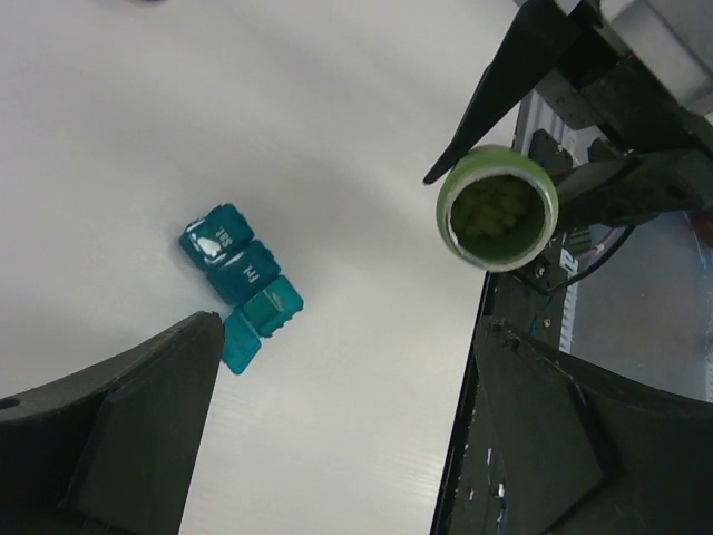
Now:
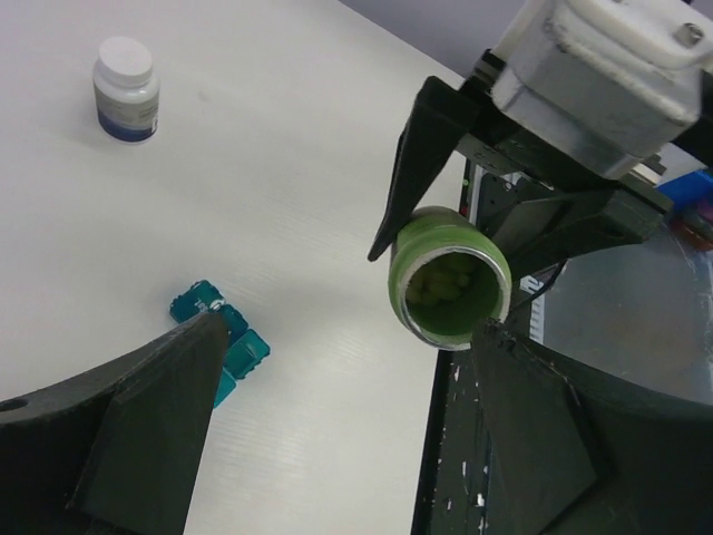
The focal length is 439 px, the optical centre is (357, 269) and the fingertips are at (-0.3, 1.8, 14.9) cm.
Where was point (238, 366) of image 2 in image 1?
[263, 320]
